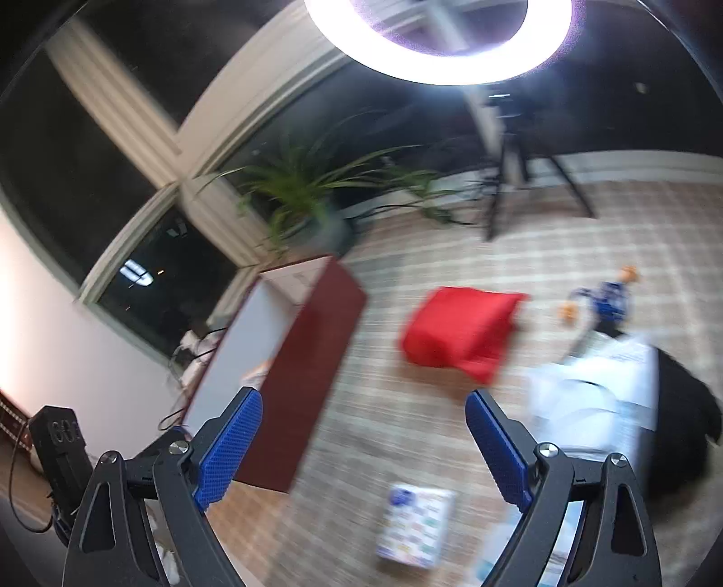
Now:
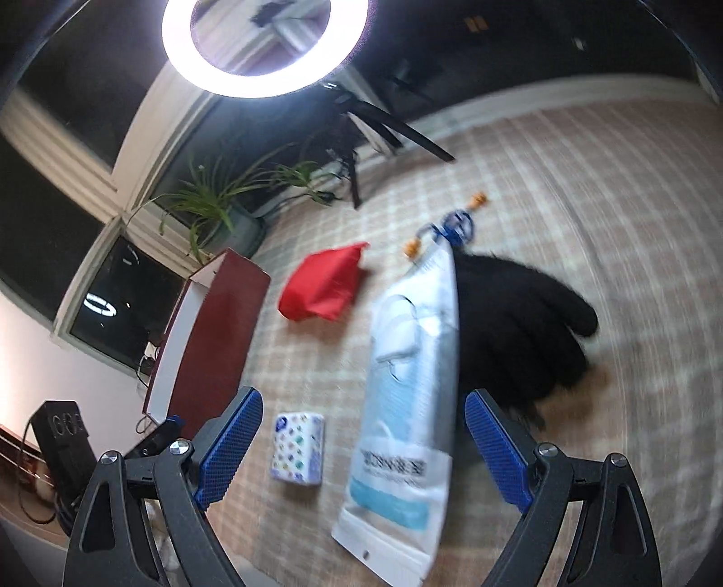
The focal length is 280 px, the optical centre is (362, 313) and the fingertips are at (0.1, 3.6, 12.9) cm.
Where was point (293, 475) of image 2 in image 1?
[416, 559]
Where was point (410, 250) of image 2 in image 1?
[566, 314]
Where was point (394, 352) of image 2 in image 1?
[587, 445]
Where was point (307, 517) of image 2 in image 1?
out of view
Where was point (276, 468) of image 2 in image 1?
[389, 547]
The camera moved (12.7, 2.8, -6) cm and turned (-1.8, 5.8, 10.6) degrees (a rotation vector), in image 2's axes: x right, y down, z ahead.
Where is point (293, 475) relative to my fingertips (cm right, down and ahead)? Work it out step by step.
Same point in image 1: (416, 559)
Lens distortion: too large to triangulate
Depth ≈ 22.8 cm
Right of the camera ≈ -6.5 cm
Down from the camera ≈ 15.4 cm
Offset = (right, down, depth) − fingertips = (-6.5, 15.4, 22.8) − (0.1, 3.6, 12.9) = (-6.6, 11.8, 9.9) cm
Between the fingers? no
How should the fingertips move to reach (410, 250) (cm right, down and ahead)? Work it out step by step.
Same point in image 1: (566, 314)
Lens distortion: too large to triangulate
Depth ≈ 30.6 cm
Right of the camera ≈ 5.4 cm
Down from the camera ≈ -7.1 cm
Offset = (right, down, depth) − fingertips = (5.4, -7.1, 30.6) − (0.1, 3.6, 12.9) = (5.3, -10.7, 17.7) cm
Between the fingers? no
